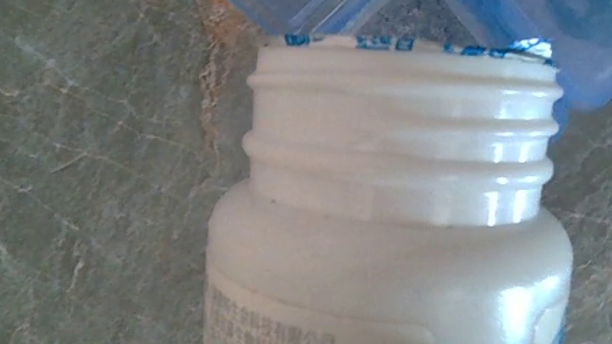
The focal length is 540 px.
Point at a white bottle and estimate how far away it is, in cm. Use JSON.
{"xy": [389, 265], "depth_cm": 5.5}
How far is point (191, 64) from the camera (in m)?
0.113
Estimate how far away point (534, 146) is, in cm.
6.1
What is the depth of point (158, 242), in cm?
12.4
